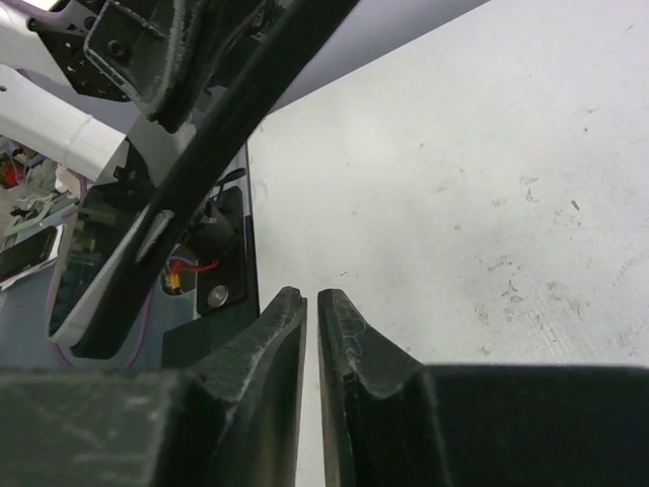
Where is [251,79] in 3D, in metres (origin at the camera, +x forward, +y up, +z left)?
(0.105, 0.039, 0.017)

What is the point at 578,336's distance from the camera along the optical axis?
0.354 meters

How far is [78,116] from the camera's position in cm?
45.3

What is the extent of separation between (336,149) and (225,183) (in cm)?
18.4

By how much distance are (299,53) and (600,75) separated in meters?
0.516

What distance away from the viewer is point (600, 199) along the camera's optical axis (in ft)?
1.341

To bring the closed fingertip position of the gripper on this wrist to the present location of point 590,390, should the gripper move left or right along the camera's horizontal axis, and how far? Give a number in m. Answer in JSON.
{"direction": "right", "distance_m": 0.025}

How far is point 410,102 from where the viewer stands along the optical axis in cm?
60.1

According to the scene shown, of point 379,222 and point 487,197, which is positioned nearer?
point 487,197

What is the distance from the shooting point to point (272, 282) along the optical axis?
52.8 centimetres

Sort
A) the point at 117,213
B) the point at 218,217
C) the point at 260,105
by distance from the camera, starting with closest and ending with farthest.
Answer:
1. the point at 260,105
2. the point at 117,213
3. the point at 218,217

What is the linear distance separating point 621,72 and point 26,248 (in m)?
0.952

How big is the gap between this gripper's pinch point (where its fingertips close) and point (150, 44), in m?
0.110

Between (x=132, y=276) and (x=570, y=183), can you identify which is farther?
(x=570, y=183)

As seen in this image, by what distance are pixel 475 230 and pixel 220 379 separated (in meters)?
0.414

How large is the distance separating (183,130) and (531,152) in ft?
1.423

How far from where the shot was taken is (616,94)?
46.6 cm

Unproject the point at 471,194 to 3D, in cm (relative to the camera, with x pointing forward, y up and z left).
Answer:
(47.5, 5.3, -15.8)

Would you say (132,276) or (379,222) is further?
(379,222)

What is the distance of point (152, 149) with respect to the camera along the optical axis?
0.479 feet

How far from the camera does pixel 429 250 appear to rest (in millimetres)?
459

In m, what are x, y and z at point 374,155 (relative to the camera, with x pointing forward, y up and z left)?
(0.573, 0.114, -0.065)

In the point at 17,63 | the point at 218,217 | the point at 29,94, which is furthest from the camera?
the point at 218,217

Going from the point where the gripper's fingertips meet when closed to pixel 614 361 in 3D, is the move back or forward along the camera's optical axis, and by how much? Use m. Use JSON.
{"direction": "forward", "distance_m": 0.185}

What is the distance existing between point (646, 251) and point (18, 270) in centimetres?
91.0

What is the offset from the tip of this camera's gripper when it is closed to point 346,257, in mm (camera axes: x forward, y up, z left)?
(351, 3, -29)

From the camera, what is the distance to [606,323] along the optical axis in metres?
0.351
